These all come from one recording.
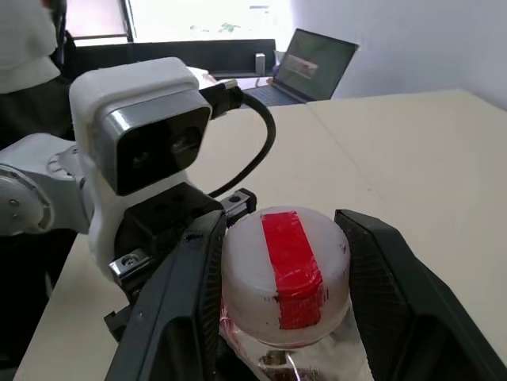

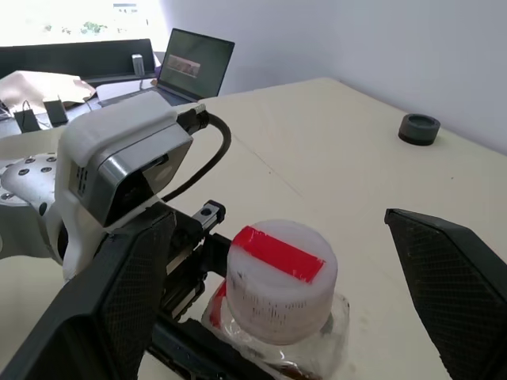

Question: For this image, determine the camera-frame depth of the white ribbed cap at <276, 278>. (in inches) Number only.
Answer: 4.1

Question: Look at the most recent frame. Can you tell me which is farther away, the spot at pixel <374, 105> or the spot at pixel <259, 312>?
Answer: spot at pixel <374, 105>

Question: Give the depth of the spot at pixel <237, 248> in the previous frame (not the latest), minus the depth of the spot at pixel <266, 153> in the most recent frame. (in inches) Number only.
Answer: -17.9

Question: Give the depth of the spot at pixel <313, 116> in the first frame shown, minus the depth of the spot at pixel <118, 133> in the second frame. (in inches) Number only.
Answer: 20.7

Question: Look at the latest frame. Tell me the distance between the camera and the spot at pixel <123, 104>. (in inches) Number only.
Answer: 4.7

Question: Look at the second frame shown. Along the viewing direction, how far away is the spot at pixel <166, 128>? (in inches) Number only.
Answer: 5.0

